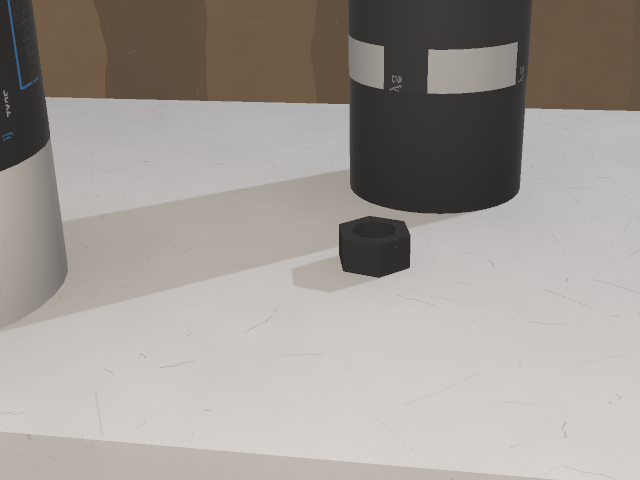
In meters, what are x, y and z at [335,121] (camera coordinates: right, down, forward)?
(0.007, -0.052, 0.412)

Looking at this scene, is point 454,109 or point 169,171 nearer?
point 454,109

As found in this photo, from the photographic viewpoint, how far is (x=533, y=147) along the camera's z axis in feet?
1.22

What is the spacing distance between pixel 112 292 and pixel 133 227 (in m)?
0.05

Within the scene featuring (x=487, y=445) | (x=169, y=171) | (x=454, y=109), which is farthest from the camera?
(x=169, y=171)

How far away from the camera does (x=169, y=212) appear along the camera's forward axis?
31.2cm

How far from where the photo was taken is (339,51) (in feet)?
2.34

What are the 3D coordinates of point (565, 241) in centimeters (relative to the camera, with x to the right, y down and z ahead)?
(7.4, 0.0, 28.2)

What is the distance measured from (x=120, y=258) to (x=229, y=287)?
40 mm

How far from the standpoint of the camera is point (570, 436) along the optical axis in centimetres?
19.0

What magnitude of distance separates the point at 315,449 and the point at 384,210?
5.31 inches

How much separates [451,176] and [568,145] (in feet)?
0.30

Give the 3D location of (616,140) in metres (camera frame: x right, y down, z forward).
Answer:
(0.120, -0.040, 0.377)

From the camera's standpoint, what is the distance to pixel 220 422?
0.645 feet

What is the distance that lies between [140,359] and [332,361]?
0.150 ft

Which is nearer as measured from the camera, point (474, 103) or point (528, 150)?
point (474, 103)

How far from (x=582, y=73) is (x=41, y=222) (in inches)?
22.00

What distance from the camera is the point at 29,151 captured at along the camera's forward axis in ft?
0.78

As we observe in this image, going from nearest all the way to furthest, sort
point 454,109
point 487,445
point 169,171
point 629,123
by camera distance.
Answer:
point 487,445
point 454,109
point 169,171
point 629,123

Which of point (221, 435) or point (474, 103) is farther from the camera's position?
point (474, 103)

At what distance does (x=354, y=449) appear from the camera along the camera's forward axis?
7.36 inches

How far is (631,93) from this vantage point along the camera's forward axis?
722mm

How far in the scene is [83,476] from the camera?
0.20 meters
